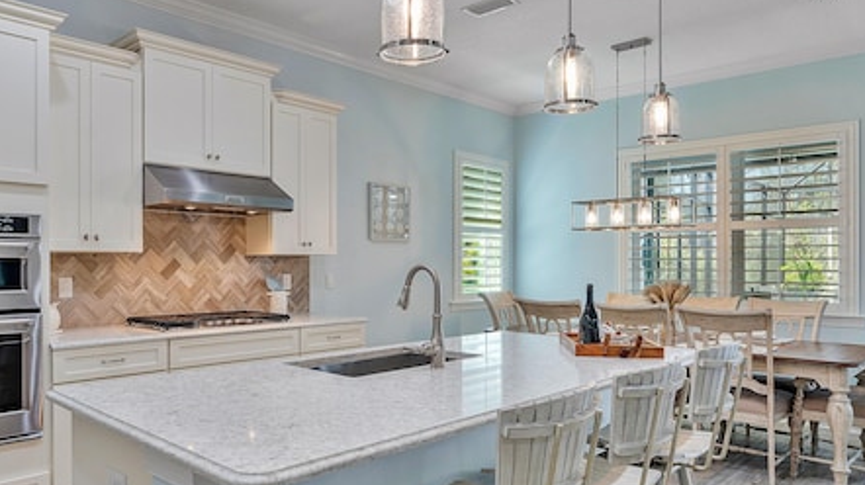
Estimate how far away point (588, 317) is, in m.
2.82
